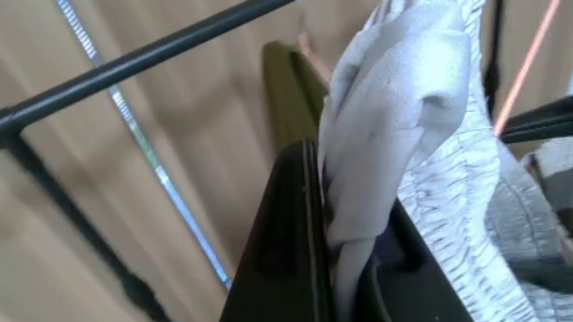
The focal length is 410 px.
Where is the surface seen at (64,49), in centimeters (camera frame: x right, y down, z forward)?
(-30.3, -15.2, 55.1)

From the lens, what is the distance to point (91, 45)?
568mm

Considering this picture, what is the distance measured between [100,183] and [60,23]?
253 millimetres

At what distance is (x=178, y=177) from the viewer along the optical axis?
727mm

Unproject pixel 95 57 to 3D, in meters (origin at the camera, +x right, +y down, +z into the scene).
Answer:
(-0.273, -0.148, 0.579)

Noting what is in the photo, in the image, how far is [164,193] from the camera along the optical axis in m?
0.73

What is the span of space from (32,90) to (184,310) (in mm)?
564

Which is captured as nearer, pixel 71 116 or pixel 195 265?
pixel 71 116

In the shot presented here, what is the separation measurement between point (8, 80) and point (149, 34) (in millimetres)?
198

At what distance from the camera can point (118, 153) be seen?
648mm

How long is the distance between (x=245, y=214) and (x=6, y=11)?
527mm

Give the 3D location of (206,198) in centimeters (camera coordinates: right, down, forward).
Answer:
(-15.3, 7.2, 78.0)

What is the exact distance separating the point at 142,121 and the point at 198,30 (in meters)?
0.31

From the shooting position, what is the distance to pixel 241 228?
863mm

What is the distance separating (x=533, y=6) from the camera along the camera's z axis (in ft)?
3.28

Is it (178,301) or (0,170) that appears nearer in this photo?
(0,170)

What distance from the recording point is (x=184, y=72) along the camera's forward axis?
639mm

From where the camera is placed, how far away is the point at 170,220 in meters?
0.76

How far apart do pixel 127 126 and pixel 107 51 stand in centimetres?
11.5

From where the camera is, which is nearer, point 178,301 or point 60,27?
point 60,27

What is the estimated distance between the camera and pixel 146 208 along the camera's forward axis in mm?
720
